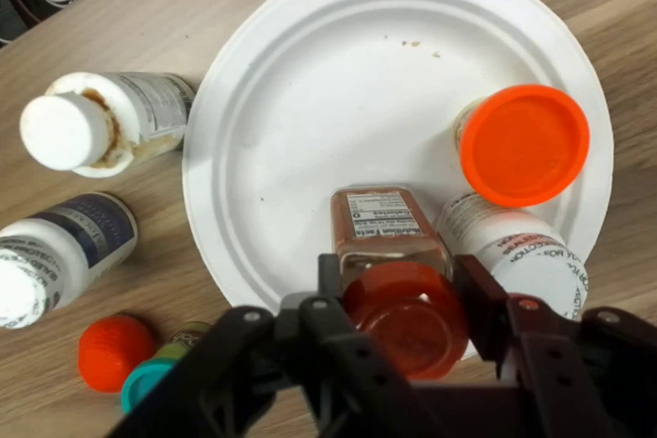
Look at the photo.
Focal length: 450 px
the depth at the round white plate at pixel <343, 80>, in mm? It's roughly 234mm from the lens.
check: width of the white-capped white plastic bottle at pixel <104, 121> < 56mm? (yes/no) yes
